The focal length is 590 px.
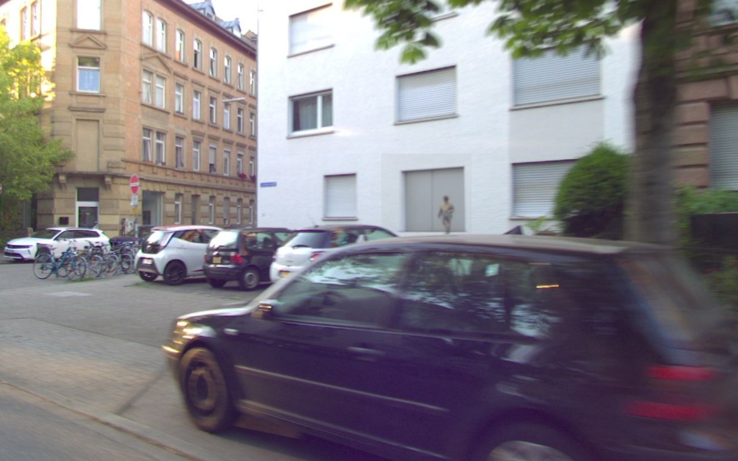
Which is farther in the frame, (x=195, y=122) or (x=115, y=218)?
(x=195, y=122)

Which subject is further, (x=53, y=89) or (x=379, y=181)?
(x=53, y=89)

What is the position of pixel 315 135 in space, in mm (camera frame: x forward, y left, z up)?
(19236, 1789, 3061)

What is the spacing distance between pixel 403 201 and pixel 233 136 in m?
29.2

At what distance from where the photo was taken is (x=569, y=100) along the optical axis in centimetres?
1464

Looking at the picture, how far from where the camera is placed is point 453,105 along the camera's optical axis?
1653 cm

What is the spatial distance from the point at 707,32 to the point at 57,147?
29.6 meters

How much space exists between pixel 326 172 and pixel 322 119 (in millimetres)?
1812

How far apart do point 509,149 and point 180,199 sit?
87.7ft

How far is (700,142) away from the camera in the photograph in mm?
13126

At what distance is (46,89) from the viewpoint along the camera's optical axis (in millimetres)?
30218

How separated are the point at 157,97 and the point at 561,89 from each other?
26.7 metres

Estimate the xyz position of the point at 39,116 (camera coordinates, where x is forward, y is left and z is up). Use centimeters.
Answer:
(3064, 1825, 616)

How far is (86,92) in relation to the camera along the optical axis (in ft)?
99.8

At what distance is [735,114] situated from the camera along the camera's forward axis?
1308 centimetres

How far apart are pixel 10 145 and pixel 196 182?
14.5 metres

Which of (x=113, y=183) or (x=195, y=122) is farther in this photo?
(x=195, y=122)

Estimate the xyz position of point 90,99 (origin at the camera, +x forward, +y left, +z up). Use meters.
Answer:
(30.21, 15.06, 6.87)

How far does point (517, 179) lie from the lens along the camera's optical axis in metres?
15.5

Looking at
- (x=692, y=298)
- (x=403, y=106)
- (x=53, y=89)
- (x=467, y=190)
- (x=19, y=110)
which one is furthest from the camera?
(x=53, y=89)

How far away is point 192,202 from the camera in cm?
3870

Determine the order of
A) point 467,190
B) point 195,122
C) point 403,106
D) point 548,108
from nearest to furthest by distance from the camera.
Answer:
point 548,108 < point 467,190 < point 403,106 < point 195,122

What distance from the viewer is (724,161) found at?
13212mm
